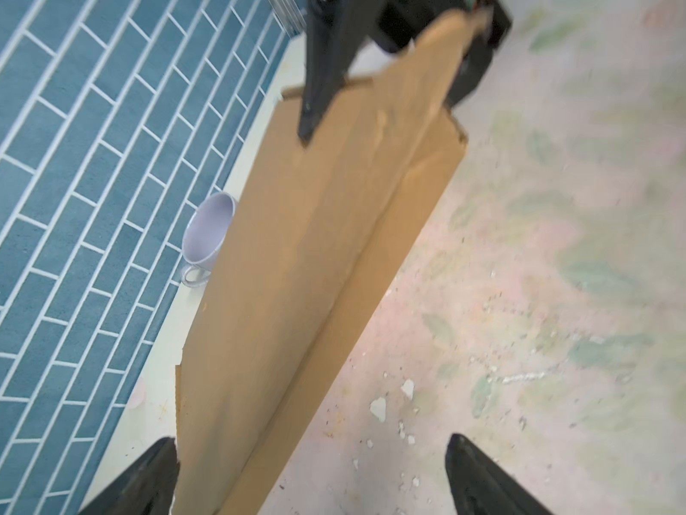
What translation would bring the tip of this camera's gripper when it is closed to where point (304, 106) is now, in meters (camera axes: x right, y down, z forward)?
(-0.011, -0.131, 0.066)

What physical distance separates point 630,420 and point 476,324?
0.11 metres

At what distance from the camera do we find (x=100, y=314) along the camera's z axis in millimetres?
462

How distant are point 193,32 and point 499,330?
690 millimetres

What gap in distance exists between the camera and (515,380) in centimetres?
24.6

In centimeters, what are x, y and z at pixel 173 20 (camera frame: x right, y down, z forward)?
(-31.2, -40.2, 51.7)

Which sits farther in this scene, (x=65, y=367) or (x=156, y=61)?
(x=156, y=61)

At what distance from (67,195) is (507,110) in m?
0.62

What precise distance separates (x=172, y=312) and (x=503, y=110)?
23.24 inches

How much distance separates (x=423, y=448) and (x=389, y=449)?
0.03 metres

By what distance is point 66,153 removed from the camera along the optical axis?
409mm

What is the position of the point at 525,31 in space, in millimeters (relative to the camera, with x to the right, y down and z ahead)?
(206, -241, 375)

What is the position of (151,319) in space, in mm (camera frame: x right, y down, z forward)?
(-386, 118, 534)

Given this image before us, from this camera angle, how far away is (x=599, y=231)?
0.26 meters

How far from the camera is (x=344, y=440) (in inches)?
11.16

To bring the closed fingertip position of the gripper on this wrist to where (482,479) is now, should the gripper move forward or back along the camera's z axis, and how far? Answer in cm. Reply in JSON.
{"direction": "back", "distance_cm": 1.8}

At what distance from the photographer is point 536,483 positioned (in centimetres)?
21.5

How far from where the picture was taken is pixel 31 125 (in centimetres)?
37.6

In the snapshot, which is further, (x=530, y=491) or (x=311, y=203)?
(x=530, y=491)

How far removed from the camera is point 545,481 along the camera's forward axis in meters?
0.21

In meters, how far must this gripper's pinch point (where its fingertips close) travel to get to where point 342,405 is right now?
0.23

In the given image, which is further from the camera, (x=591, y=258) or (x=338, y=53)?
(x=591, y=258)

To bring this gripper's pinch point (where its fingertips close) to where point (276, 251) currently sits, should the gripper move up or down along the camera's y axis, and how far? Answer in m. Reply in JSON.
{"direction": "up", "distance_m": 0.059}

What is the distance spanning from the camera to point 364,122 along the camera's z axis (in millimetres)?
121

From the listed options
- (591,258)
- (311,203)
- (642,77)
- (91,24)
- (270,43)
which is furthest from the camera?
(270,43)

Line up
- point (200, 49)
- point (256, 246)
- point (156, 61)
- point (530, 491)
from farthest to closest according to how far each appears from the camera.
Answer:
point (200, 49)
point (156, 61)
point (530, 491)
point (256, 246)

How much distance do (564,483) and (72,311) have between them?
648mm
